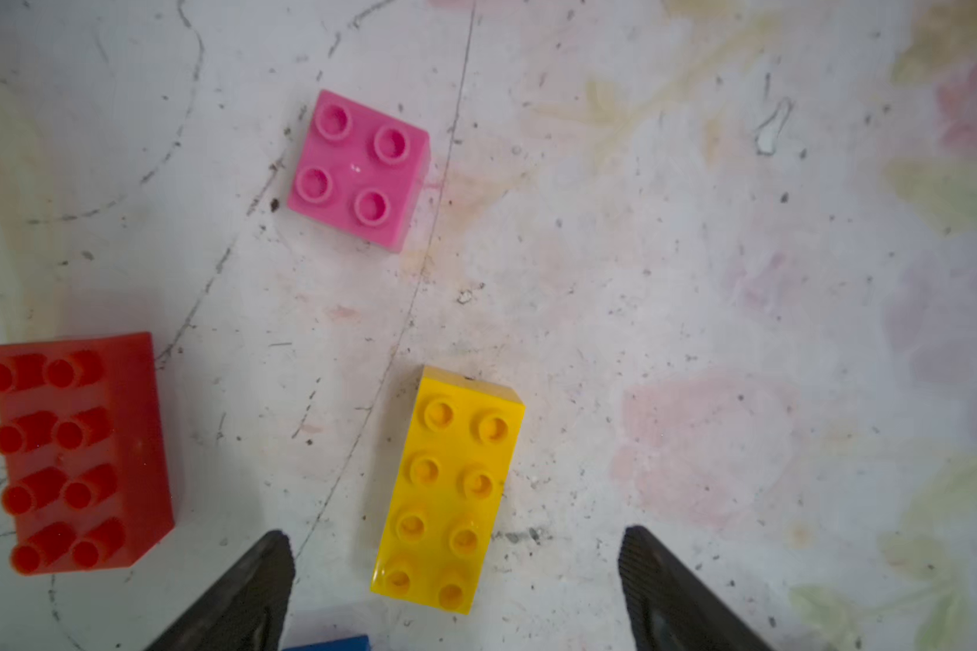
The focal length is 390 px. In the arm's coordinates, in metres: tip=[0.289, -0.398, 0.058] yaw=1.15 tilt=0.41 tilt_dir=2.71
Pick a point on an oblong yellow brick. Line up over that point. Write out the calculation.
Oblong yellow brick: pixel (449, 486)
Spot straight below the gripper: (456, 505)
Gap right in the image: about -0.002 m
Gap up in the image: about 0.005 m
Image right, in the arm's axes = (cos(yaw), sin(yaw)) = (cos(1.15), sin(1.15)) = (0.408, 0.913)
Image up, in the arm's axes = (-sin(yaw), cos(yaw)) = (-0.913, 0.408)
Move = gap right * image right + gap up * image up = -0.002 * (0.408, 0.913) + 0.005 * (-0.913, 0.408) = (-0.005, 0.000) m
Target = tip + move = (0.289, -0.398) + (-0.005, 0.000) = (0.284, -0.398) m
Length of the move = sqrt((-0.005)^2 + 0.000^2) = 0.005 m
Lined up before the move (within 0.02 m)? 0.005 < 0.02, so yes
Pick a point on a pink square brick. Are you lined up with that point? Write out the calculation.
Pink square brick: pixel (359, 170)
Spot straight below the gripper: (456, 505)
Gap right in the image: about -0.027 m
Gap up in the image: about 0.091 m
Image right, in the arm's axes = (cos(yaw), sin(yaw)) = (cos(1.15), sin(1.15)) = (0.408, 0.913)
Image up, in the arm's axes = (-sin(yaw), cos(yaw)) = (-0.913, 0.408)
Move = gap right * image right + gap up * image up = -0.027 * (0.408, 0.913) + 0.091 * (-0.913, 0.408) = (-0.094, 0.012) m
Target = tip + move = (0.289, -0.398) + (-0.094, 0.012) = (0.195, -0.386) m
Length of the move = sqrt((-0.094)^2 + 0.012^2) = 0.095 m
Lined up (within 0.02 m)? 0.095 >= 0.02, so no
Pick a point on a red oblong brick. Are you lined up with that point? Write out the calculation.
Red oblong brick: pixel (80, 449)
Spot straight below the gripper: (456, 505)
Gap right in the image: about -0.105 m
Gap up in the image: about 0.019 m
Image right, in the arm's axes = (cos(yaw), sin(yaw)) = (cos(1.15), sin(1.15)) = (0.408, 0.913)
Image up, in the arm's axes = (-sin(yaw), cos(yaw)) = (-0.913, 0.408)
Move = gap right * image right + gap up * image up = -0.105 * (0.408, 0.913) + 0.019 * (-0.913, 0.408) = (-0.060, -0.088) m
Target = tip + move = (0.289, -0.398) + (-0.060, -0.088) = (0.229, -0.486) m
Length of the move = sqrt((-0.060)^2 + (-0.088)^2) = 0.107 m
Lined up (within 0.02 m)? 0.107 >= 0.02, so no
